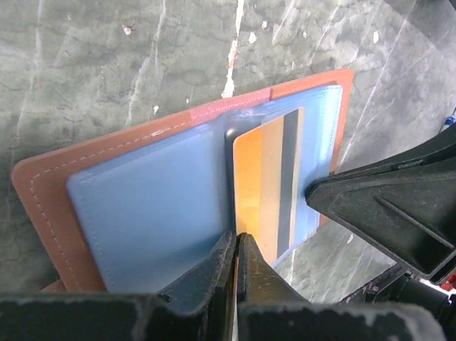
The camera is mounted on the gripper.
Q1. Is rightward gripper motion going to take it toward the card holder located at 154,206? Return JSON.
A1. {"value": false}

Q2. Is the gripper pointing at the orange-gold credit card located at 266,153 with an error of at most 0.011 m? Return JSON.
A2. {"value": false}

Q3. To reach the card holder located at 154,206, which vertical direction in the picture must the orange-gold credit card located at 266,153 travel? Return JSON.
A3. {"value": "down"}

